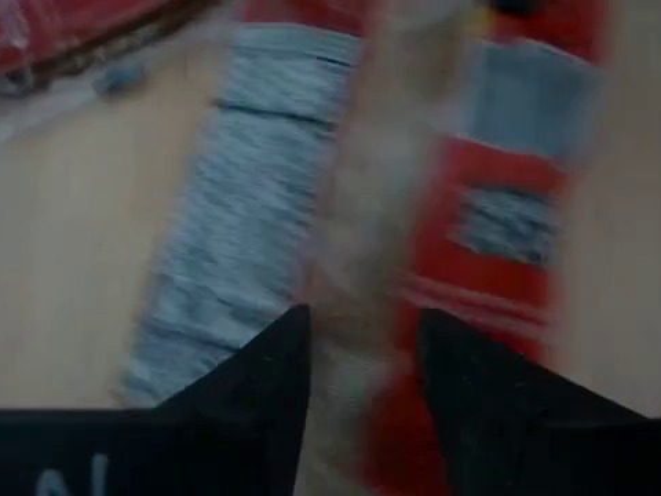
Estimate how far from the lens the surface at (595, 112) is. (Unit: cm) I'd estimate 12.7 cm.
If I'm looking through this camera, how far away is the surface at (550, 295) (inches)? It's roughly 4.2 in from the lens.
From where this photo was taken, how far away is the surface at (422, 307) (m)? Depth: 0.103 m.
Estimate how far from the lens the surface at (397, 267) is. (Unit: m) The camera is 0.108 m from the surface at (397, 267).
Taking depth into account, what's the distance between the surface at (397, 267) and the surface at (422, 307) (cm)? The distance is about 1.2 cm.
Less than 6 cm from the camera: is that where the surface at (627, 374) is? no
